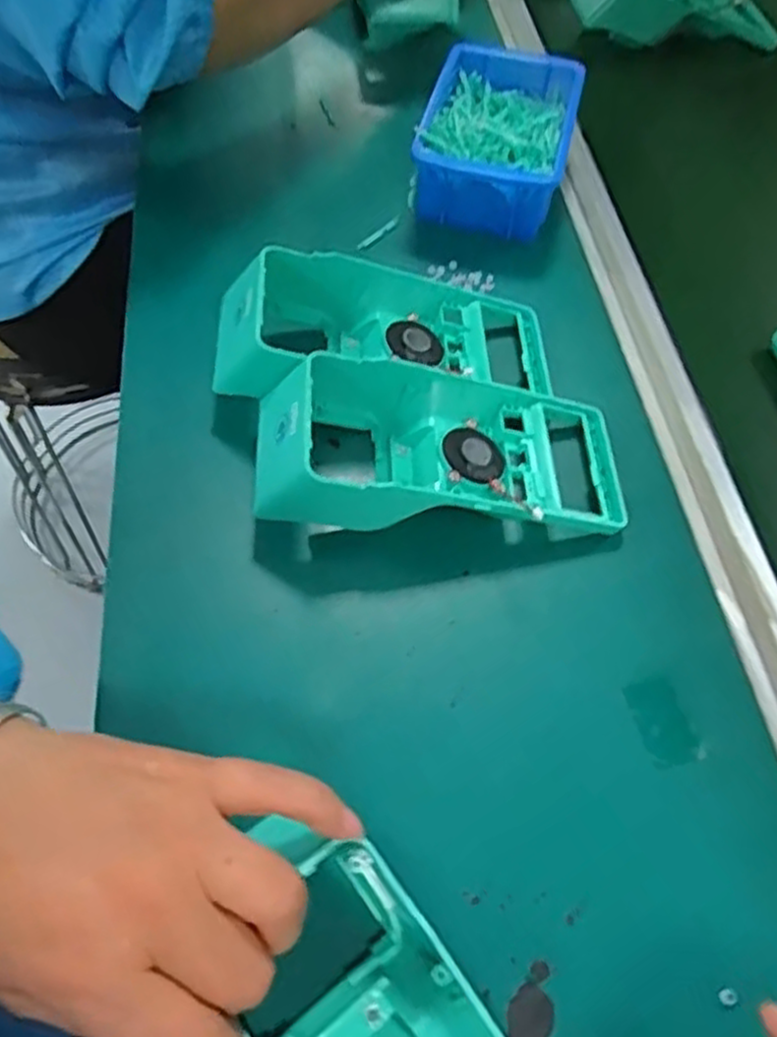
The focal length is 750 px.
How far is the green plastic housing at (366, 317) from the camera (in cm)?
42.5
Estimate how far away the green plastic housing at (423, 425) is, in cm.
38.6
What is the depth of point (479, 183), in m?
0.502
